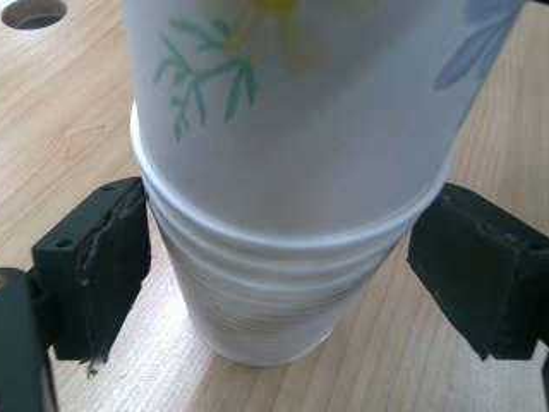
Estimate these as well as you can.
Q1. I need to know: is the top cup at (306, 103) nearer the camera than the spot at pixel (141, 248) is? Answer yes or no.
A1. Yes.

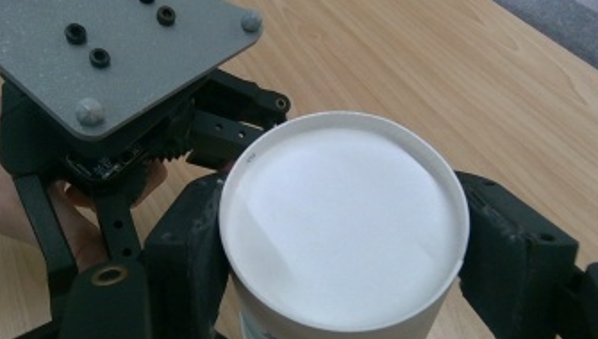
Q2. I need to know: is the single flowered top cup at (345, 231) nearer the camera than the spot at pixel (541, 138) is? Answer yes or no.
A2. Yes.

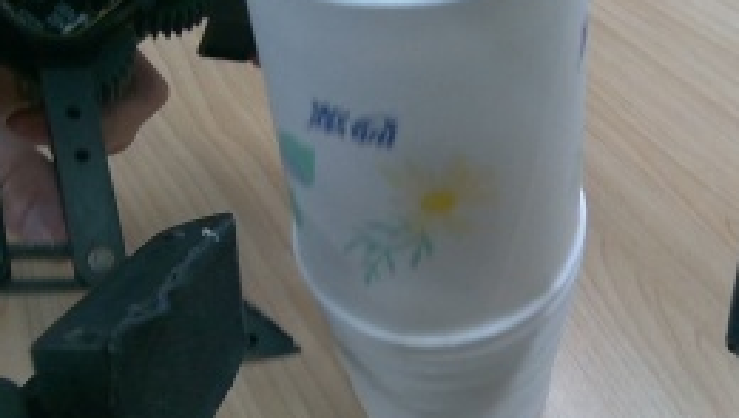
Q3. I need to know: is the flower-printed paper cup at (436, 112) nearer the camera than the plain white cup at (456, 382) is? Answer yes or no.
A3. Yes.

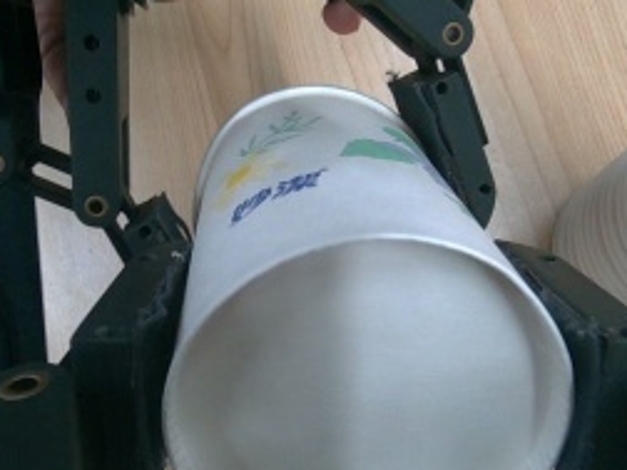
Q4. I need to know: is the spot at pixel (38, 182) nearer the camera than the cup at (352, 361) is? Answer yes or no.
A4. No.

